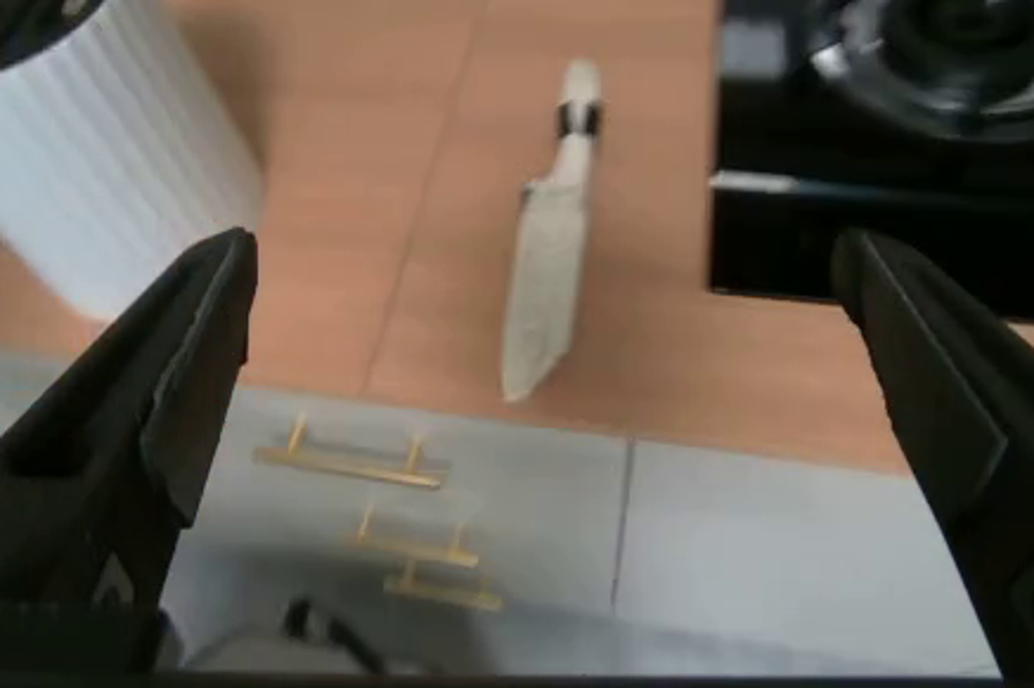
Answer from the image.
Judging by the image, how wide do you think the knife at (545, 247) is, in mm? 38
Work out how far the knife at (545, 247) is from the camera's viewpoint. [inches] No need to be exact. 18
